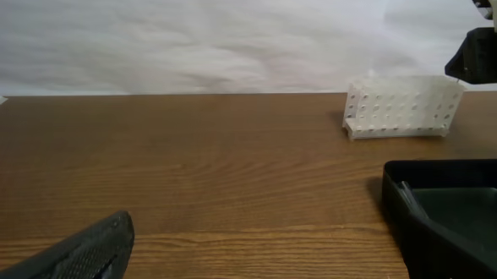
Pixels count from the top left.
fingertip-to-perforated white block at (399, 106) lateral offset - right 0.212 m
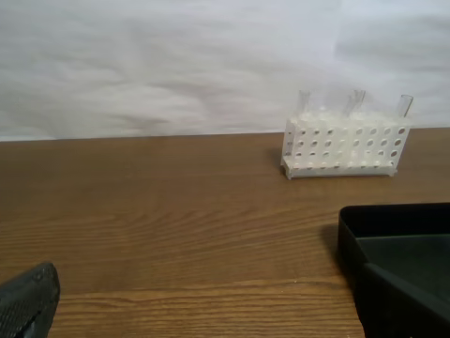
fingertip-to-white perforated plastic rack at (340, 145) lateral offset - right 0.192 m
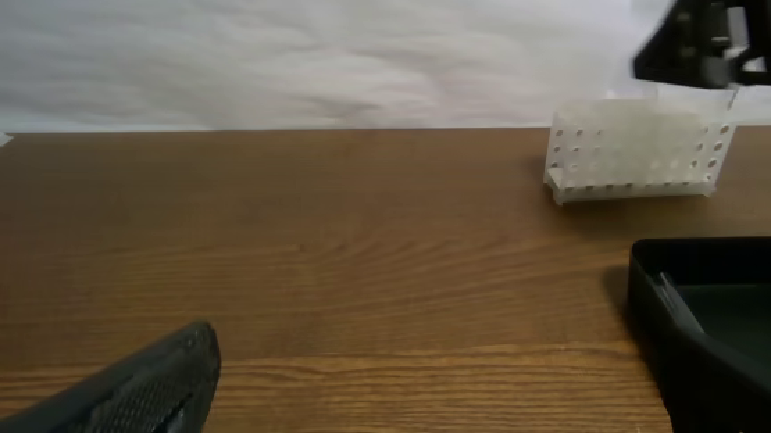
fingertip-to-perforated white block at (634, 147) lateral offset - right 0.188 m
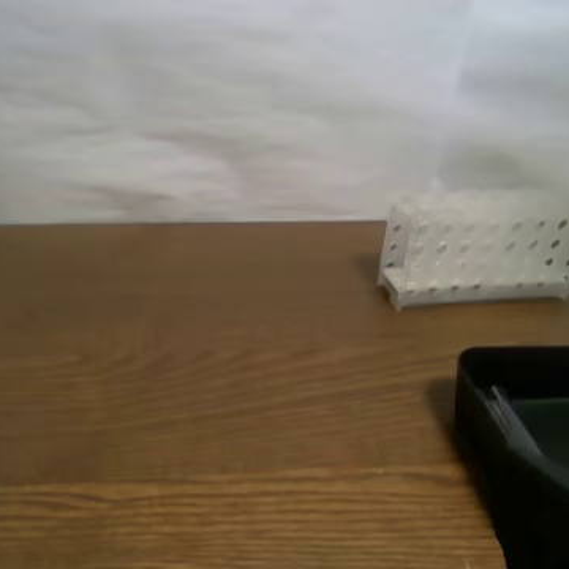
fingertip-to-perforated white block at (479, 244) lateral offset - right 0.204 m
